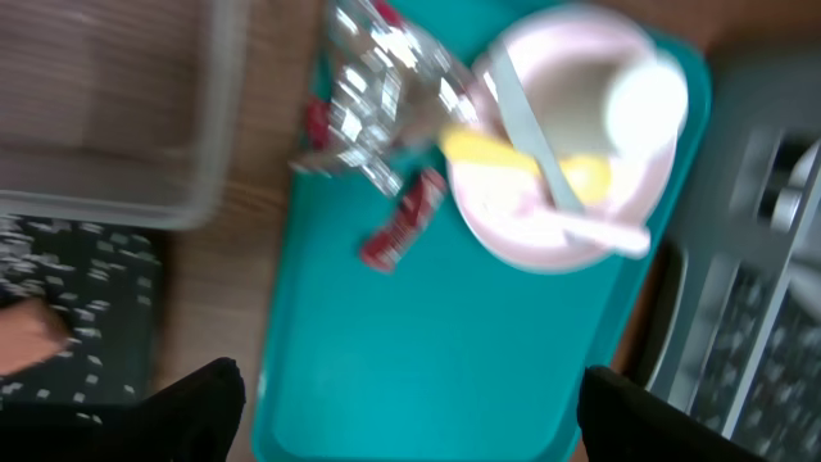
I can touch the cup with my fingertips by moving 12.9 centimeters right, 3.9 centimeters up and 17.2 centimeters forward.
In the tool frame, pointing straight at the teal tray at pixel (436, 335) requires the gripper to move down.
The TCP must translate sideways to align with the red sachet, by 0.5 centimeters left.
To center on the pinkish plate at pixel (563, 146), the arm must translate right.
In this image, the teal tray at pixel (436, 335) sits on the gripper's right.
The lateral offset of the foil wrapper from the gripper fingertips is 2.3 centimeters left.
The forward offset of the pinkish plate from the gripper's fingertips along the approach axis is 21.2 centimeters.
